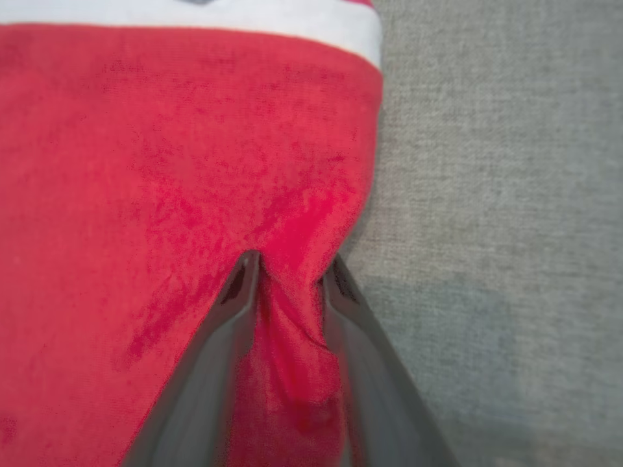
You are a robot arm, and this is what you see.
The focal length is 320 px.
camera to the spot at 622,196 distance pls
[millimetres]

84 mm

camera to the spot at 204,146 distance pls
[millimetres]

103 mm

how far away is the spot at 355,208 from the camera in this shot
[millimetres]

88 mm

how far away is the spot at 272,407 from the camera in this shot
[millimetres]

83 mm

what is distance of the spot at 563,360 to the camera
[millimetres]

80 mm

I'd like to know the distance between the spot at 622,196 and the spot at 355,208. [millimetres]

65 mm

Give me the direct distance from the spot at 204,146 to the spot at 272,407. [millimetres]

82 mm

